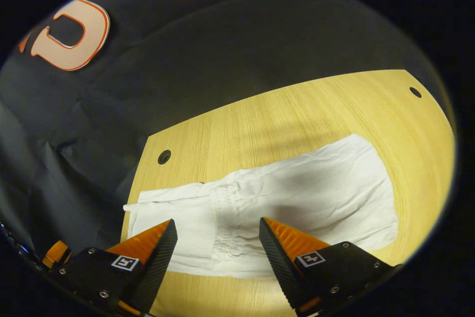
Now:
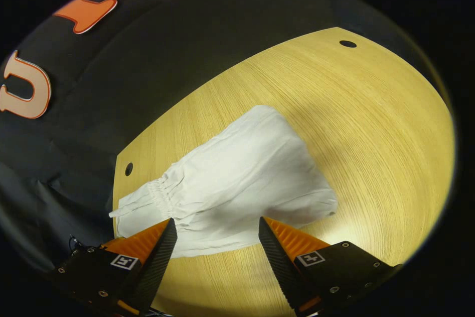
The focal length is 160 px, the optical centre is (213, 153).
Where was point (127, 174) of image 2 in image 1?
[160, 162]
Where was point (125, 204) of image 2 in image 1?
[152, 199]
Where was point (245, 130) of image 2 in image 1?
[344, 156]
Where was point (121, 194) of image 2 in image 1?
[147, 184]
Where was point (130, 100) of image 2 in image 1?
[197, 80]
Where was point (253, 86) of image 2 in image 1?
[339, 109]
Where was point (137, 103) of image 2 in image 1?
[203, 86]
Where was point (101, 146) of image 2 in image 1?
[135, 122]
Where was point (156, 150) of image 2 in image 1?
[211, 146]
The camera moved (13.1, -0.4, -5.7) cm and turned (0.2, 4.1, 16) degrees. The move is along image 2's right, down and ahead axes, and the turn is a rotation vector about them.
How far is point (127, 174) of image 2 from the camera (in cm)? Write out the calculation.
Same point in image 1: (160, 162)
Lens distortion: too large to triangulate
Depth: about 53.1 cm
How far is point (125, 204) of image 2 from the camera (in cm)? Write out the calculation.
Same point in image 1: (152, 199)
Lens distortion: too large to triangulate
Depth: about 44.4 cm
